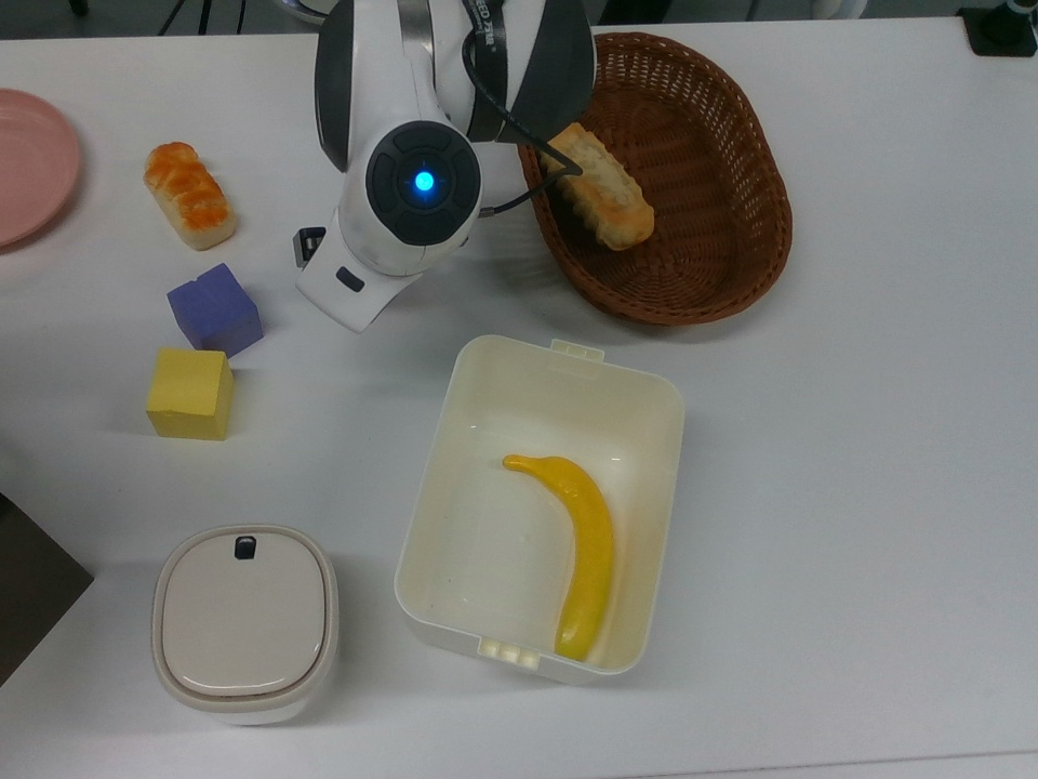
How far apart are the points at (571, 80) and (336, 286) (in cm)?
22.0
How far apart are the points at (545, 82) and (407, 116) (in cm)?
10.3
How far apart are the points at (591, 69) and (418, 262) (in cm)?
16.6
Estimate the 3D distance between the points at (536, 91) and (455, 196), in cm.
9.9
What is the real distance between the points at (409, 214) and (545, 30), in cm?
15.0
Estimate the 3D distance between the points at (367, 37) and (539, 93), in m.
0.113
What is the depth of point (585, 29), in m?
0.611
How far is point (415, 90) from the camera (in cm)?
57.4
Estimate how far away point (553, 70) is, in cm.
60.0
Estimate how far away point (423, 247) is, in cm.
58.3
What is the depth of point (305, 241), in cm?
80.2
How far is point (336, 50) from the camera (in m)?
0.597
